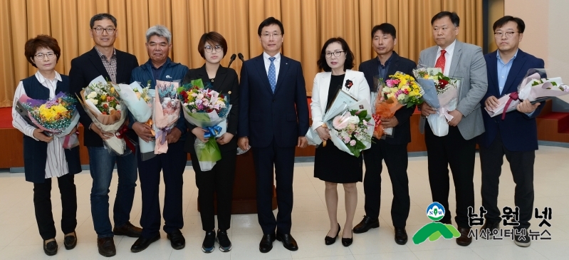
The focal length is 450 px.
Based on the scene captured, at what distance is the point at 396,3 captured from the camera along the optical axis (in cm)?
789

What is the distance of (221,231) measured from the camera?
123 inches

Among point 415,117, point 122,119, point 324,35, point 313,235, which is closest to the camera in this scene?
point 122,119

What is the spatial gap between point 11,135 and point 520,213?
5.49 m

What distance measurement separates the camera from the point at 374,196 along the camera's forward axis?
11.2 ft

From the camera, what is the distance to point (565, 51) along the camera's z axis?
6582 mm

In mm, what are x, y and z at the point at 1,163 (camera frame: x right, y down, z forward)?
(-3438, 407, 5504)

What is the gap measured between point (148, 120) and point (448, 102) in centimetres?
192

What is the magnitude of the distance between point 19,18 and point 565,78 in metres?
8.48

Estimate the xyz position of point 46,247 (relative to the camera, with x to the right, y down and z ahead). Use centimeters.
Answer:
(-161, 79, 306)

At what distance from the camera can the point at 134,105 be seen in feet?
8.87

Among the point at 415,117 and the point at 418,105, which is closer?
the point at 418,105

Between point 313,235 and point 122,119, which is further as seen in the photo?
point 313,235

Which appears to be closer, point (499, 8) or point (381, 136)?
point (381, 136)

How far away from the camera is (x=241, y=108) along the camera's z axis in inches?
116

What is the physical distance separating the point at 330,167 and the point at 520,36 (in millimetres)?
1533

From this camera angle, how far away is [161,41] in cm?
296

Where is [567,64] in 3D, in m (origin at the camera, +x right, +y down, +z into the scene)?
(4.14, -0.96, 6.61)

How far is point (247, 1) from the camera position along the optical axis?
7680 millimetres

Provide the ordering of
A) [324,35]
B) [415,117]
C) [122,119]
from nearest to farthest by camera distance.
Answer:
[122,119]
[415,117]
[324,35]

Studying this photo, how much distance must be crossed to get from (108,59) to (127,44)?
4.78 metres

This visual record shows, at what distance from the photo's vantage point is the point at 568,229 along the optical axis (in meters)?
3.31

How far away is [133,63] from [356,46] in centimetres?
531
